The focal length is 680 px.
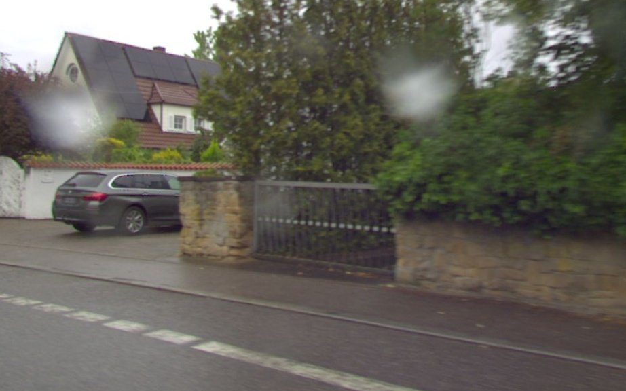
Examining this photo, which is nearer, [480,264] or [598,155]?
[598,155]

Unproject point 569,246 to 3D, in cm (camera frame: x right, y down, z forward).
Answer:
(260, 50, 679)

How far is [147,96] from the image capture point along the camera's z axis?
4289cm

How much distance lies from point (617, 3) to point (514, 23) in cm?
181

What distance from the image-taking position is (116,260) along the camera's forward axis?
11.3 m

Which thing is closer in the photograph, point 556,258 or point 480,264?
point 556,258

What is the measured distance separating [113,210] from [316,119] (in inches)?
211

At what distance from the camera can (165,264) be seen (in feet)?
34.5

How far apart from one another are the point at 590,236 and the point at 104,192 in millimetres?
11106

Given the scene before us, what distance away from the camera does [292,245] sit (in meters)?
11.1

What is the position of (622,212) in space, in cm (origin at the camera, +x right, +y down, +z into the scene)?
(284, 15, 610)

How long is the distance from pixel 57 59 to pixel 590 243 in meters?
39.8

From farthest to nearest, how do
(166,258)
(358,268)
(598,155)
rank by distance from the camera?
(166,258) → (358,268) → (598,155)

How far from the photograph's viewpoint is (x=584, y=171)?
611 centimetres

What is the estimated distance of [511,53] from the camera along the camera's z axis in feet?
28.3

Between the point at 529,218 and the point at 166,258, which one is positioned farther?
the point at 166,258

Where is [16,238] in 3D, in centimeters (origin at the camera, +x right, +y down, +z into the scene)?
(-658, 92, 1540)

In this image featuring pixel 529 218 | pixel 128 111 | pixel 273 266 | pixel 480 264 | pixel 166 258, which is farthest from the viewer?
pixel 128 111

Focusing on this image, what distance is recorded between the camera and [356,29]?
12.7 meters

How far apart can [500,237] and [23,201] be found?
1641cm

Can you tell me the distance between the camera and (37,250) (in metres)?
12.9

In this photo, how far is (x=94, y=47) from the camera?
136 ft

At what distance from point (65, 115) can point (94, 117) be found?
13.1 m
